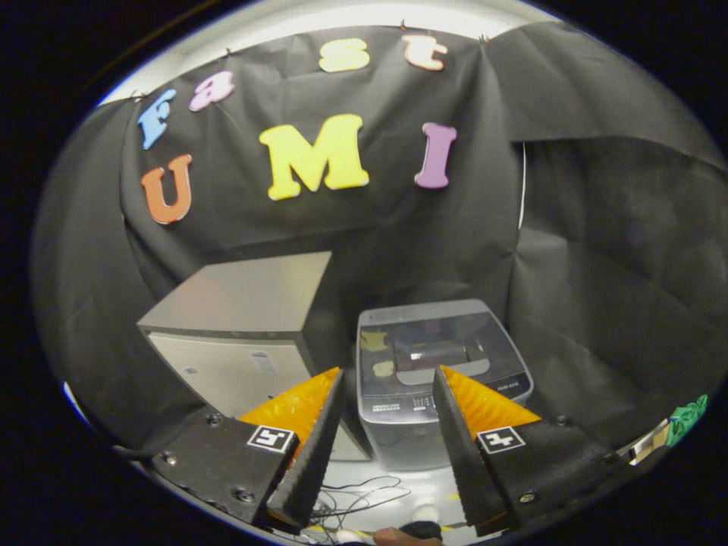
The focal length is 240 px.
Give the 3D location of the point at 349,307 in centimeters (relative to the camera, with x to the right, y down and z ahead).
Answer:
(-6.3, 16.4, 100.8)

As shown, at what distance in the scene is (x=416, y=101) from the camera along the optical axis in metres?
0.65

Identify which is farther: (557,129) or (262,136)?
(262,136)

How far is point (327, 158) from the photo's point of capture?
0.75m

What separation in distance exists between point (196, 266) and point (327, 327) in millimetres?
814

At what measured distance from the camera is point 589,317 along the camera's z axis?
51.2cm

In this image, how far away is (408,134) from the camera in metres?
0.72

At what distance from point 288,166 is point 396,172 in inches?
15.12

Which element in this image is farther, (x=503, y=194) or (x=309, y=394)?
(x=503, y=194)

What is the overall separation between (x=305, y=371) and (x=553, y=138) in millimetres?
935

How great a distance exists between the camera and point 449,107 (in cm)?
65.6

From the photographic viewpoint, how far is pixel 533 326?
772 mm

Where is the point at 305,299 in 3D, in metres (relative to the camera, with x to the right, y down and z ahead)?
(-0.095, 0.048, 0.384)

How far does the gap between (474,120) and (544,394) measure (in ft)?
4.21

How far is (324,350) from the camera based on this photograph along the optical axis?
0.40 metres

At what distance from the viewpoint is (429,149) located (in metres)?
0.74

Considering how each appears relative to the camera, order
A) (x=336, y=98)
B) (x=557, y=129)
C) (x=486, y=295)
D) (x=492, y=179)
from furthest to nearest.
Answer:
(x=486, y=295) > (x=492, y=179) > (x=336, y=98) > (x=557, y=129)
